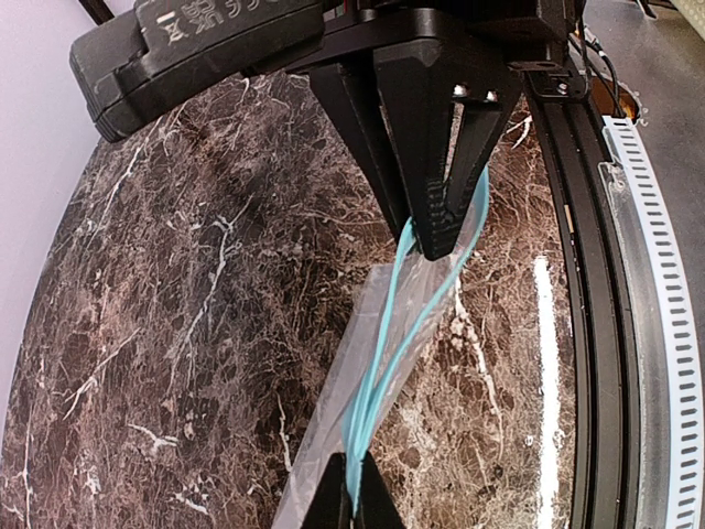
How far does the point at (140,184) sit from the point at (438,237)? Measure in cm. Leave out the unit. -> 48.3
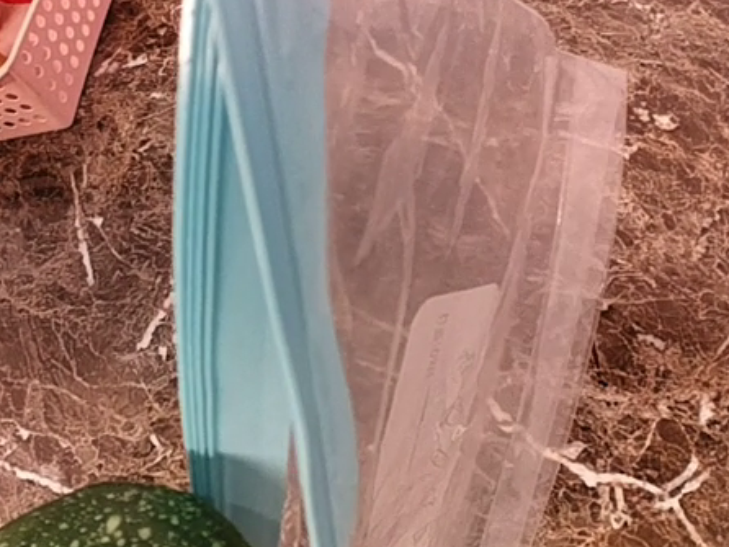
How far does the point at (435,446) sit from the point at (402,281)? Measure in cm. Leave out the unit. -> 7.8
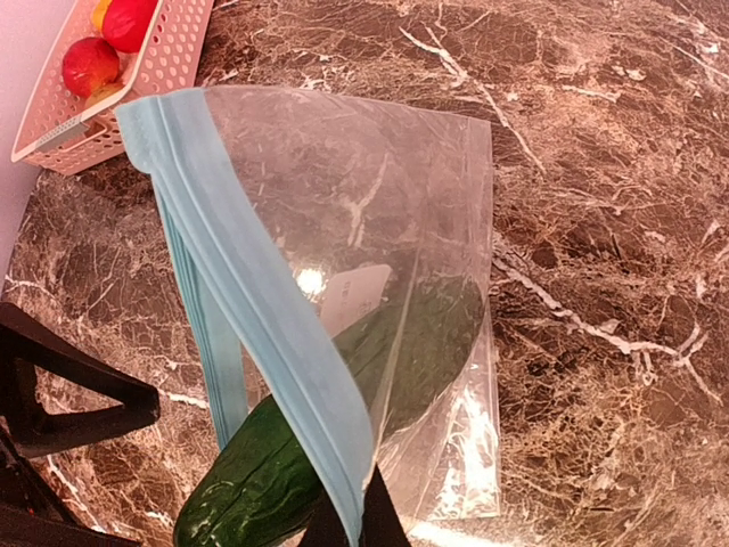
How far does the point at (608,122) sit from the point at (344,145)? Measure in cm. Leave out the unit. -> 19.2
